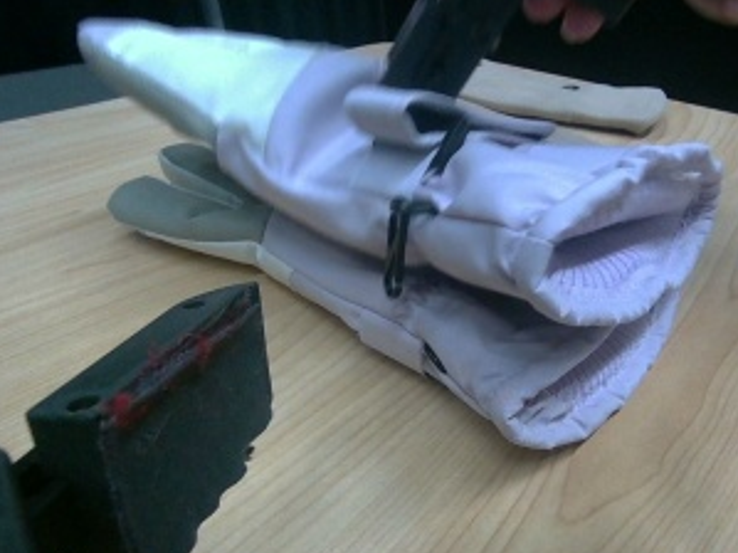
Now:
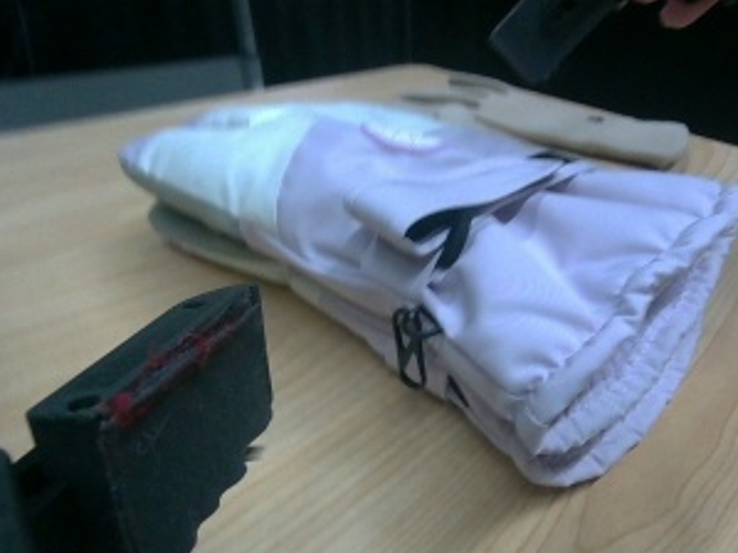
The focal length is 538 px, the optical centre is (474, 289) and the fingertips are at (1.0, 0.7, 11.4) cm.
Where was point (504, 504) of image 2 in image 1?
[486, 478]
